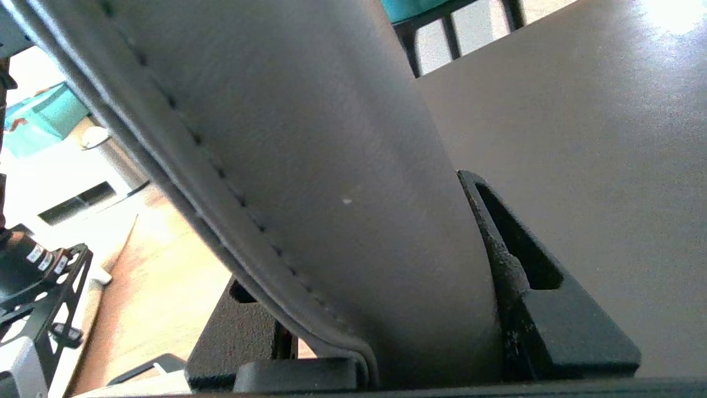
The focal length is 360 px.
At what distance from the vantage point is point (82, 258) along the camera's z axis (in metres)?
0.636

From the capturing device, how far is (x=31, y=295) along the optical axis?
579 millimetres

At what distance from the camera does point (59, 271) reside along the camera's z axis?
0.609 meters

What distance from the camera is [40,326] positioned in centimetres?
52.8
